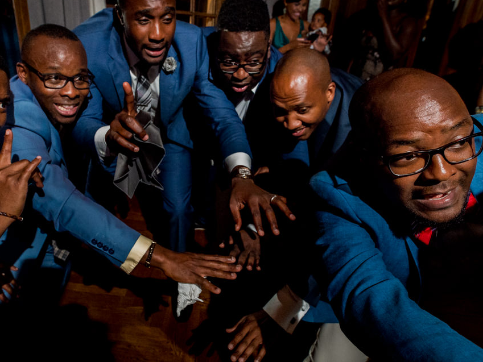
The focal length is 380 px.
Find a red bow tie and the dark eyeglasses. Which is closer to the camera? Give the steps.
Red bow tie: pixel (432, 231), depth ~ 58.5 cm
Dark eyeglasses: pixel (62, 79), depth ~ 82.9 cm
Compare the depths: 58.5 < 82.9
Closer to the camera: red bow tie
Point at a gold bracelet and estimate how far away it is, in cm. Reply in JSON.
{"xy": [2, 214], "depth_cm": 61.1}
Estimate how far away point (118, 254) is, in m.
0.717
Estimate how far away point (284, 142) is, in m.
0.997
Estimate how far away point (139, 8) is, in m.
0.847
